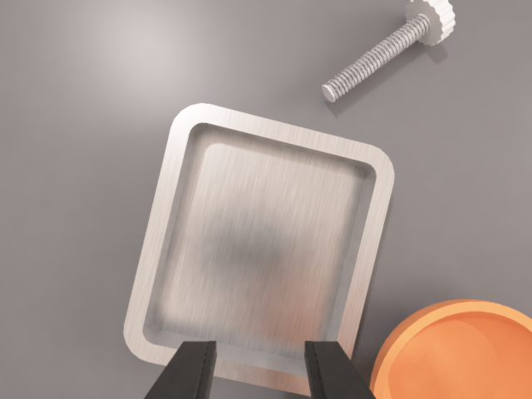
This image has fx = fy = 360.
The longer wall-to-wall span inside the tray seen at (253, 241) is 10 cm.
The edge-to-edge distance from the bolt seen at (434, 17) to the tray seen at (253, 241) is 2 cm.
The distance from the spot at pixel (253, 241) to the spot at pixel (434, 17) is 13 cm.
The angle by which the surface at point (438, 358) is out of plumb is 90 degrees.
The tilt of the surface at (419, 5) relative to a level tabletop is 90 degrees.
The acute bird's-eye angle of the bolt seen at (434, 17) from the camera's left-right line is 37 degrees.
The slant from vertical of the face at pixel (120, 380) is 90 degrees.
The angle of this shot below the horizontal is 87 degrees.
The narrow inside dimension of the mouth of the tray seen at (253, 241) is 9 cm.
